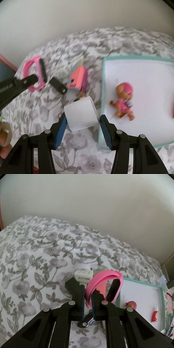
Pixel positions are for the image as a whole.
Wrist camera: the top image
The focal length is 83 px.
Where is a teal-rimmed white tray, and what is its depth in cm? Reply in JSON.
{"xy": [141, 58], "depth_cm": 17.5}
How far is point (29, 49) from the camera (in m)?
0.660
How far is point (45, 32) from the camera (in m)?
0.457
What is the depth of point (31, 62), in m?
0.114
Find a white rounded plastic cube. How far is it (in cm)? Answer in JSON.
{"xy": [81, 113], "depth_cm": 10.8}
